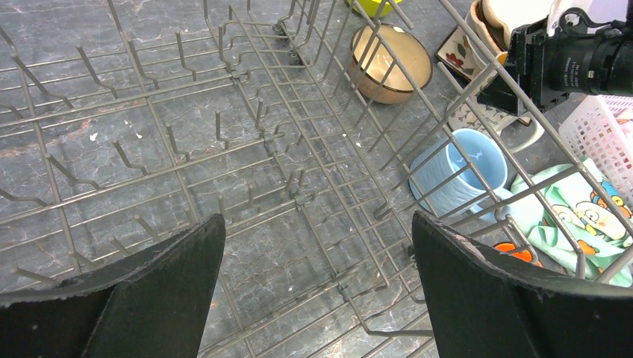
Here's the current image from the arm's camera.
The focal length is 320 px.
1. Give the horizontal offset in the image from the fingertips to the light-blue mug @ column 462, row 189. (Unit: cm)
For the light-blue mug @ column 462, row 189: 17.2 centimeters right.
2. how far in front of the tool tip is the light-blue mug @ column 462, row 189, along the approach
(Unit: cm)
It's 15.5 centimeters.
